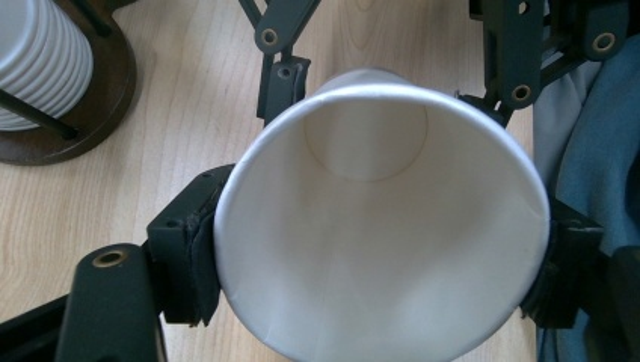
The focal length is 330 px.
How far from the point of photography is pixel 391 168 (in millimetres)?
115

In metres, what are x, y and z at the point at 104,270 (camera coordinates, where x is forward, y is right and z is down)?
(0.053, -0.035, 0.015)

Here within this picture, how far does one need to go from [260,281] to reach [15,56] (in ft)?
0.508

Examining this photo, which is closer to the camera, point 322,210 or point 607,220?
point 322,210

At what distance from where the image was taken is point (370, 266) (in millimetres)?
90

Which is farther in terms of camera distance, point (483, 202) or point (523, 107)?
point (523, 107)

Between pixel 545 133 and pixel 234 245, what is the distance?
23.5 cm

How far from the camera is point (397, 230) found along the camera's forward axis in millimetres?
95

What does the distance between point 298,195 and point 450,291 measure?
0.047 meters

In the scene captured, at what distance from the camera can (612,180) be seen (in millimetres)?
182

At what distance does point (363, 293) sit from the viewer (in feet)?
0.276

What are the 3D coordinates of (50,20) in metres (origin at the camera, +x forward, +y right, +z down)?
(0.154, -0.127, -0.076)

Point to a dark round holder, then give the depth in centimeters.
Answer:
(98, 113), 18.3 centimeters

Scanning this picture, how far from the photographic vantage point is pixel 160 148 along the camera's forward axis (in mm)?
193

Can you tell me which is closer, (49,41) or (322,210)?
(322,210)

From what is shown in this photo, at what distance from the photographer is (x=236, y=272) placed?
0.068m

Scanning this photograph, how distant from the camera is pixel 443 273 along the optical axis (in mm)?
79

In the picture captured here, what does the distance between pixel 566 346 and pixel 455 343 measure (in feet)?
0.540
